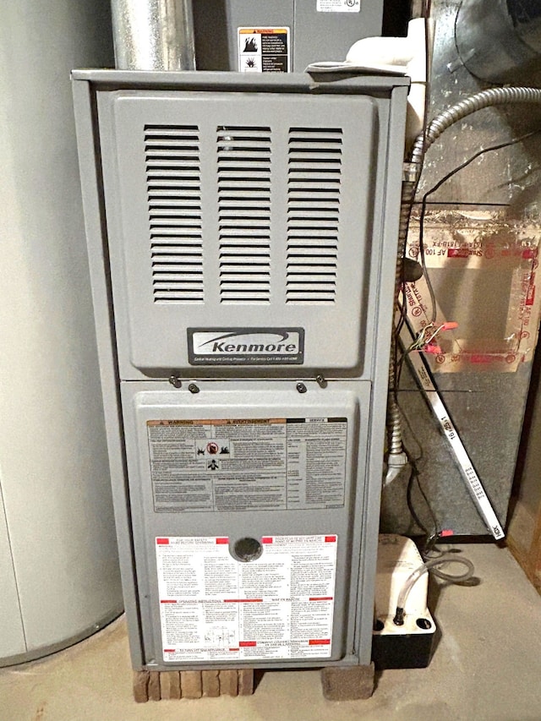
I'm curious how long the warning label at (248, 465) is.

314 mm

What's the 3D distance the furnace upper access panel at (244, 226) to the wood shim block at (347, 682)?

866 mm

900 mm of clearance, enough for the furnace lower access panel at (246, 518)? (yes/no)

yes

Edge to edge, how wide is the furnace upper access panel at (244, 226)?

424 mm

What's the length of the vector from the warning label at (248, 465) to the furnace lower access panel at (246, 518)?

101 mm

